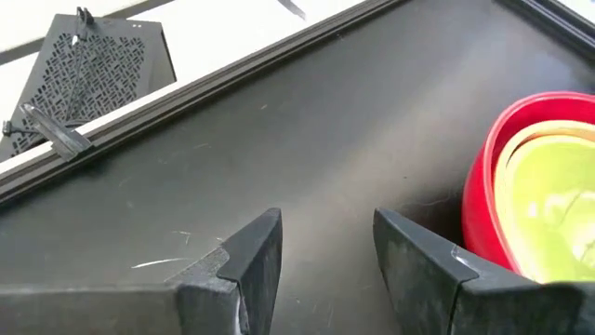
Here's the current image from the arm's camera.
If the photo were rotated 360 degrees, which side would the red bowl at 548,106 end up on, right or left? Right.
Which way should the camera pan to bring the red bowl at 548,106 to the centre of the view, left or right? Right.
For someone facing the lens head-on, which arm, right or left, could reach the bright green bowl at 548,222 without crossing their body? Left.
